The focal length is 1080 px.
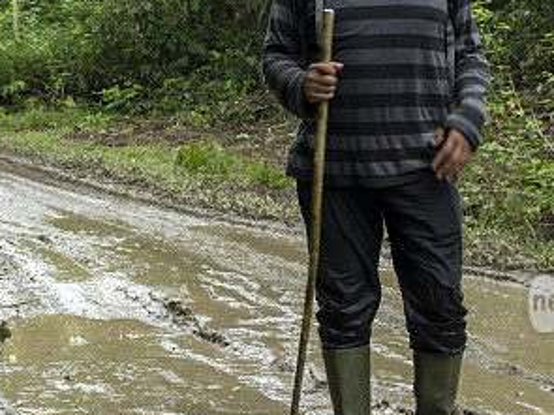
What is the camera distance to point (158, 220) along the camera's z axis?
9973 mm

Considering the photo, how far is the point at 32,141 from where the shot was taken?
57.8ft

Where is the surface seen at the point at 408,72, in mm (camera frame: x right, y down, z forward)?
(479, -492, 4080)

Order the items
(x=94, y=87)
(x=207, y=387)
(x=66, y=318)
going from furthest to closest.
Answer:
(x=94, y=87) → (x=66, y=318) → (x=207, y=387)

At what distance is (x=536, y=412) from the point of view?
483cm

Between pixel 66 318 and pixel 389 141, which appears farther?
pixel 66 318

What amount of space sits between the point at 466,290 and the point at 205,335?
2.01 metres

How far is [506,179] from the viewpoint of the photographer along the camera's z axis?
31.9 ft

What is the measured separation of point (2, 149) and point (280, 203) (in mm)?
7240

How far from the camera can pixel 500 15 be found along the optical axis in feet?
47.5

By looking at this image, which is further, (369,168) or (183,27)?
(183,27)

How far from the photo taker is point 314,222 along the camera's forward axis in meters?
3.99

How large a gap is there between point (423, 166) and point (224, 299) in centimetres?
308

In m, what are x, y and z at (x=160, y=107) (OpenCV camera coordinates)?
(-2.11, -1.78, 19.49)

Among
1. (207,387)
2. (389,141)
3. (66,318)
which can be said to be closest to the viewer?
(389,141)

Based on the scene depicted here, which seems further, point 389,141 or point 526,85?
point 526,85

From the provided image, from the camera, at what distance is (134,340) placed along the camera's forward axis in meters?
5.95

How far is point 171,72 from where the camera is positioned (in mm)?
20353

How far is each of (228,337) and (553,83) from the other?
7.06 meters

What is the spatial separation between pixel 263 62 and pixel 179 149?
10.4 m

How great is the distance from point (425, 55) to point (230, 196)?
704cm

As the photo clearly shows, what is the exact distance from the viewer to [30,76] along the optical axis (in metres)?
22.9

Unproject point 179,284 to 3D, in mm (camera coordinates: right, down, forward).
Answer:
(-670, 527, 7312)
